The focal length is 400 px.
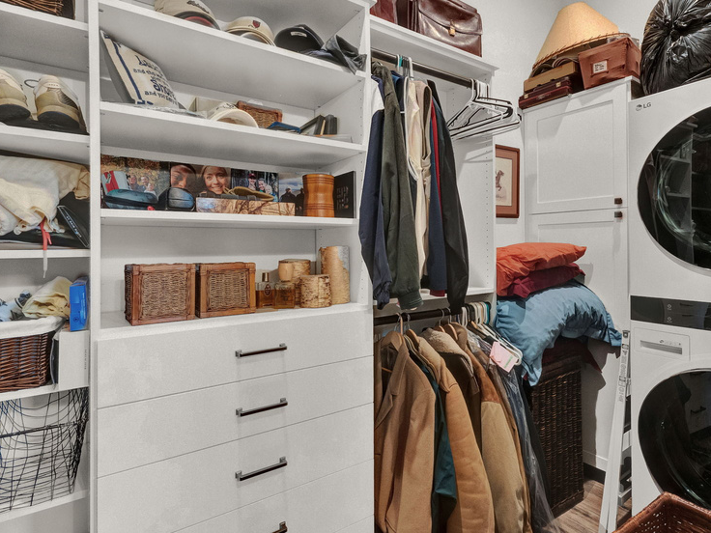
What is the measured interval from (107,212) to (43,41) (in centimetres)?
54

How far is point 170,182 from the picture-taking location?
4.26ft

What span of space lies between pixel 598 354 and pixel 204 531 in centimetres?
200

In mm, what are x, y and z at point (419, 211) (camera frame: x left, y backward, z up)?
(-240, -1455, 204)

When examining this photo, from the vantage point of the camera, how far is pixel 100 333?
1.05 metres

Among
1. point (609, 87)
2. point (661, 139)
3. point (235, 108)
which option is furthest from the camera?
point (609, 87)

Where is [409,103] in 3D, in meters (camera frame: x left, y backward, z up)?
(-0.20, -1.46, 0.61)

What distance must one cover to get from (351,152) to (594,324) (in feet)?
4.99

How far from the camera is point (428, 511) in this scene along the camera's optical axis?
1.38 meters

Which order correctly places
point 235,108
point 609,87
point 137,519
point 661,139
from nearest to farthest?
point 137,519 < point 235,108 < point 661,139 < point 609,87

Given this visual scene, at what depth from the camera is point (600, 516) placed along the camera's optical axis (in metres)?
1.80

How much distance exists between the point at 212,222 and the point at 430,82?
1039mm

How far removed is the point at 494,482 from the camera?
4.85 feet

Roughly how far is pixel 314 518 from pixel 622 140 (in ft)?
6.82

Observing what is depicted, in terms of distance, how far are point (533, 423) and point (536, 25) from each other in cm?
245

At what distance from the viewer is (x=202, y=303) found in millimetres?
1241

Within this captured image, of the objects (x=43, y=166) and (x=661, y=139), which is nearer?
(x=43, y=166)

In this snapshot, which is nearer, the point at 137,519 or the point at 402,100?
the point at 137,519

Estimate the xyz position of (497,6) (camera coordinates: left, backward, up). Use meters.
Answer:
(-0.87, -2.32, 1.59)

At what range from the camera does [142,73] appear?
1176mm

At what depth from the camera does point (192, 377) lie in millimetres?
1113

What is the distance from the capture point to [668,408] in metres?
1.48
